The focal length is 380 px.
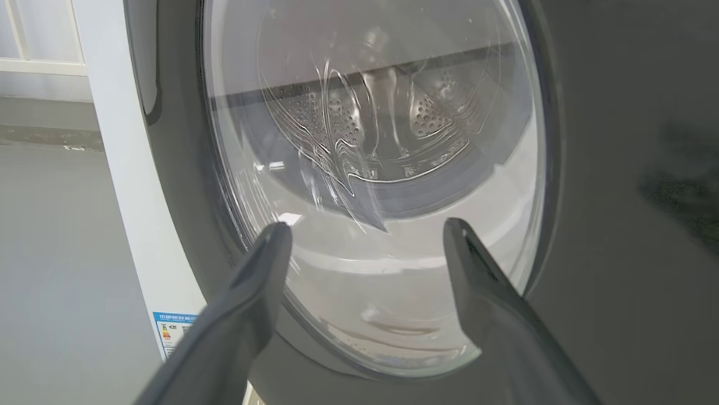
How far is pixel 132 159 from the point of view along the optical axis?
397 millimetres

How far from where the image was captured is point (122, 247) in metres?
0.809

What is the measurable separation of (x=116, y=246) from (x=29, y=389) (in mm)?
308

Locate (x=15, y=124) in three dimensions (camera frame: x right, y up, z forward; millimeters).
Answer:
(-941, 212, 1044)

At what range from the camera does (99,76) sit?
1.156 ft

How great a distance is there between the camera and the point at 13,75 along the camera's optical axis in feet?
3.577

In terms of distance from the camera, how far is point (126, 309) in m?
0.688

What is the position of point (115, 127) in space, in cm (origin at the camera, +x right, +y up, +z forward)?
(-24.0, 7.4, 38.0)

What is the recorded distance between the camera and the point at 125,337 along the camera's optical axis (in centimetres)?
64.1

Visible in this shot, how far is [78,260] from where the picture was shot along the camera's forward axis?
0.776m

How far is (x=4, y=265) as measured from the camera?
29.20 inches

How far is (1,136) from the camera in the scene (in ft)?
3.510

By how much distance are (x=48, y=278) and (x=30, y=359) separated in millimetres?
183

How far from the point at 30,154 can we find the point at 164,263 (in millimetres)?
953

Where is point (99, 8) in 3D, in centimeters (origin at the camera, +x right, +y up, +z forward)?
(-22.5, 16.6, 32.0)
